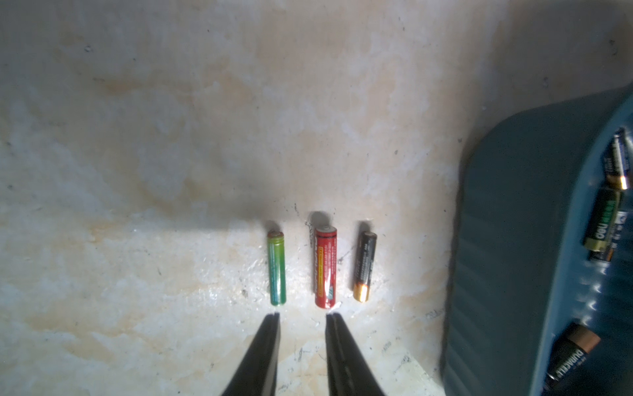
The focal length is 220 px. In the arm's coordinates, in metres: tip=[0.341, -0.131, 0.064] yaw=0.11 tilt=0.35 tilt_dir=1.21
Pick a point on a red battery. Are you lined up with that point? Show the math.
Red battery: pixel (324, 233)
Spot straight below the gripper: (296, 269)
Gap right in the image ≈ 0.015 m
Gap up in the image ≈ 0.026 m
Image right, in the arm's axes = (cos(yaw), sin(yaw)) = (cos(0.11), sin(0.11)) = (0.994, 0.110)
Image up, in the arm's axes = (-sin(yaw), cos(yaw)) = (-0.110, 0.994)
Move = gap right * image right + gap up * image up = 0.015 * (0.994, 0.110) + 0.026 * (-0.110, 0.994) = (0.012, 0.027) m
Goal = tip + move = (0.341, -0.131) + (0.012, 0.027) = (0.353, -0.104) m
Distance to move = sqrt(0.012^2 + 0.027^2) = 0.030 m
Lined up (within 0.02 m)? 0.030 >= 0.02, so no
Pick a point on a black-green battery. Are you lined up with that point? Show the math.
Black-green battery: pixel (275, 235)
Spot straight below the gripper: (296, 269)
Gap right in the image ≈ -0.013 m
Gap up in the image ≈ 0.024 m
Image right, in the arm's axes = (cos(yaw), sin(yaw)) = (cos(0.11), sin(0.11)) = (0.994, 0.110)
Image up, in the arm's axes = (-sin(yaw), cos(yaw)) = (-0.110, 0.994)
Move = gap right * image right + gap up * image up = -0.013 * (0.994, 0.110) + 0.024 * (-0.110, 0.994) = (-0.016, 0.022) m
Goal = tip + move = (0.341, -0.131) + (-0.016, 0.022) = (0.325, -0.109) m
Distance to move = sqrt((-0.016)^2 + 0.022^2) = 0.027 m
Lined up (within 0.02 m)? 0.027 >= 0.02, so no
